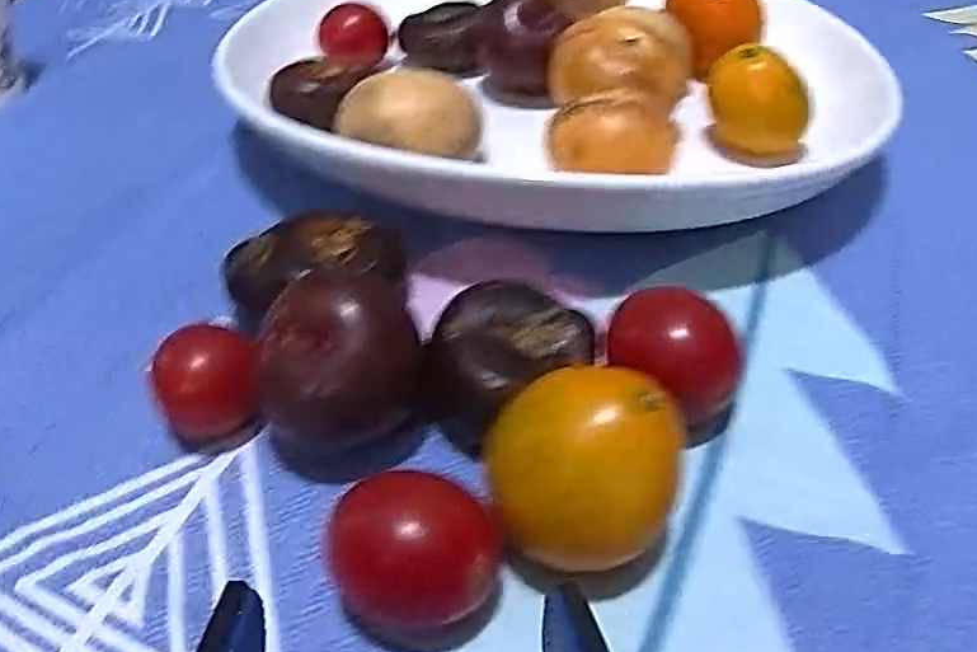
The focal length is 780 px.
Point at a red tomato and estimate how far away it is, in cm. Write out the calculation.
Location: (416, 549)
Opposite edges: (322, 552), (500, 569)
Span in the image = sqrt((500 - 322)^2 + (569 - 552)^2) = 179 px
True span ≈ 3.1 cm
Depth = focal length * true span / span in the image = 780 * 3.1 / 179 = 13.5 cm
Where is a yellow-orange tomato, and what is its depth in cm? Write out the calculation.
Location: (587, 467)
Opposite edges: (565, 367), (612, 570)
Span in the image = sqrt((612 - 565)^2 + (570 - 367)^2) = 208 px
True span ≈ 3.7 cm
Depth = focal length * true span / span in the image = 780 * 3.7 / 208 = 13.9 cm
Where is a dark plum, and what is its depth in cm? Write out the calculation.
Location: (339, 352)
Opposite edges: (327, 269), (349, 447)
Span in the image = sqrt((349 - 327)^2 + (447 - 269)^2) = 179 px
True span ≈ 3.7 cm
Depth = focal length * true span / span in the image = 780 * 3.7 / 179 = 16.1 cm
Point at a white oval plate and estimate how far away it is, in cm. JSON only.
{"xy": [568, 206], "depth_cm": 19.0}
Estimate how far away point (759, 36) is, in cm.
26.3
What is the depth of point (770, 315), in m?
0.20
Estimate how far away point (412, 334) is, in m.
0.16
